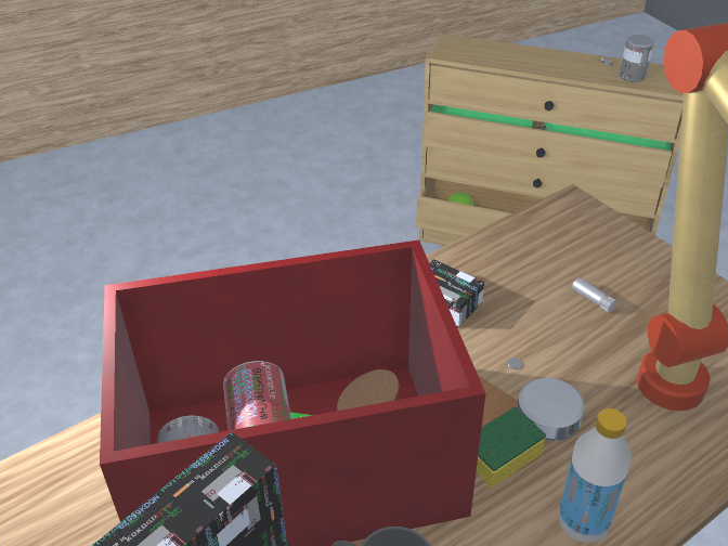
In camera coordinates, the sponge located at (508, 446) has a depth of 39.8 inches.
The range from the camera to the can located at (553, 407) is 41.8 inches.
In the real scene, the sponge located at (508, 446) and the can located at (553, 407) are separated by 3.7 inches, point to point.
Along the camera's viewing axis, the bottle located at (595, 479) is 34.6 inches out.
